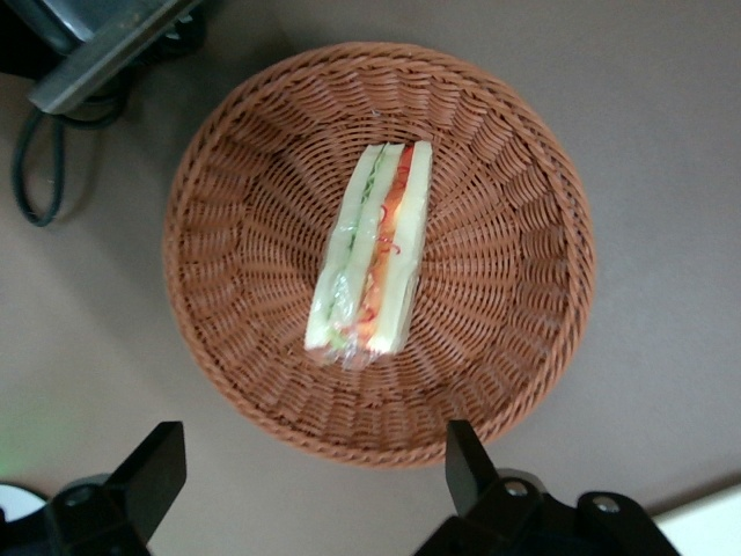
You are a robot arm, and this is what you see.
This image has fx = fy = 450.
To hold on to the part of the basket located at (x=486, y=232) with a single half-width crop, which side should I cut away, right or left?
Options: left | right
left
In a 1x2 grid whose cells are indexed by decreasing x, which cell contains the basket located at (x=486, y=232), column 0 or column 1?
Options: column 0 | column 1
column 0
